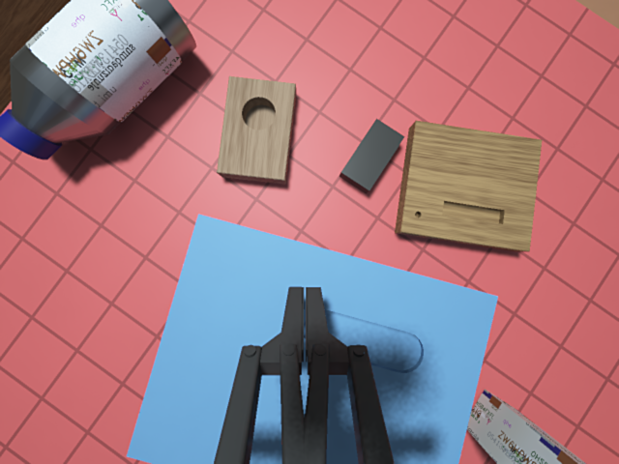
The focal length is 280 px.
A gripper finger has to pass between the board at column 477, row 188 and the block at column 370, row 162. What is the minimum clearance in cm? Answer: about 0.6 cm
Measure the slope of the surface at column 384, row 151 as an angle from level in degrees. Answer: about 0°
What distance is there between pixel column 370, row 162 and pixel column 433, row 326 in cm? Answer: about 11.4 cm
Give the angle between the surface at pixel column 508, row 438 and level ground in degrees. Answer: about 90°
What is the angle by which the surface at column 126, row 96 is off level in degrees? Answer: about 86°
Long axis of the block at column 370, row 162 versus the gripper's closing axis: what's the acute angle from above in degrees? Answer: about 57°
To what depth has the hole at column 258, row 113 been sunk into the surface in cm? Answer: about 1.2 cm
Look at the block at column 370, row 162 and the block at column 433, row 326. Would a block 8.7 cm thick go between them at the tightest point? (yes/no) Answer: no
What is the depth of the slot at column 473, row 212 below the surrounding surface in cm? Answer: about 0.5 cm
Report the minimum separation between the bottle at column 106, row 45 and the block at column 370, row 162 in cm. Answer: about 13.1 cm
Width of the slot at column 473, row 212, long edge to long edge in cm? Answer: about 1.0 cm
